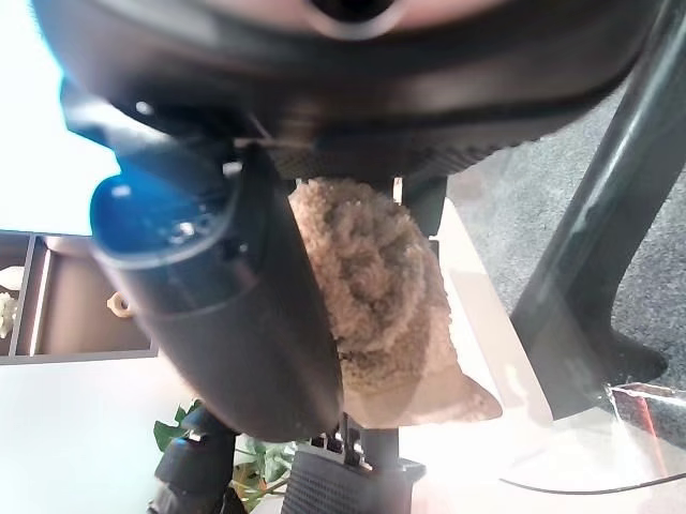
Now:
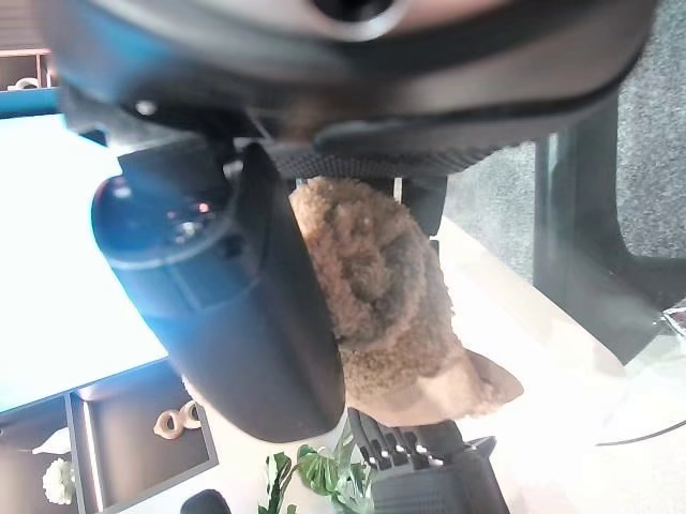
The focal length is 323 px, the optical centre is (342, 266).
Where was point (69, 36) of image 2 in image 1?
on the gripper
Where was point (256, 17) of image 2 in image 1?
on the gripper
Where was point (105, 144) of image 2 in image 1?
on the gripper
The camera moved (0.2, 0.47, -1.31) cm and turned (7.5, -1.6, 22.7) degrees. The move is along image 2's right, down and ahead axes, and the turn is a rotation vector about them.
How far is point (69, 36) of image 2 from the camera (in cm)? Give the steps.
Match in image 1: it moves with the camera, so can't triangulate
Depth ≈ 4.2 cm
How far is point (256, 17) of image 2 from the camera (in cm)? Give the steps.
Match in image 1: it moves with the camera, so can't triangulate
Depth ≈ 4.0 cm
